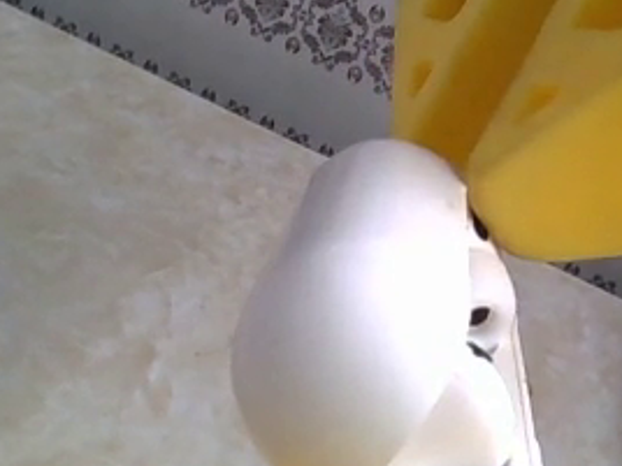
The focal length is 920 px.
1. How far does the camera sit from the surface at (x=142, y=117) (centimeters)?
69.6 cm
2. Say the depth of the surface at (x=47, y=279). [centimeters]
51.7 cm
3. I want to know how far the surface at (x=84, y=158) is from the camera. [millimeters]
627 mm
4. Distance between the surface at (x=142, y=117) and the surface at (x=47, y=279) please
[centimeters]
21.2 cm
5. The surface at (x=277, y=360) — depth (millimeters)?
78 mm
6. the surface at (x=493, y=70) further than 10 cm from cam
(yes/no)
yes
